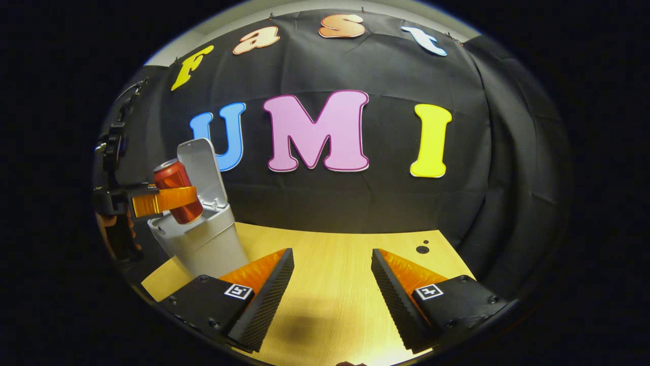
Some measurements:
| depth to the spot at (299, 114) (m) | 0.51 |
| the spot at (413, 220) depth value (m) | 0.66 |
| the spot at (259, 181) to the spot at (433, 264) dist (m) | 0.82 |
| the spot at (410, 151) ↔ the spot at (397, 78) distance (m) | 0.33 |
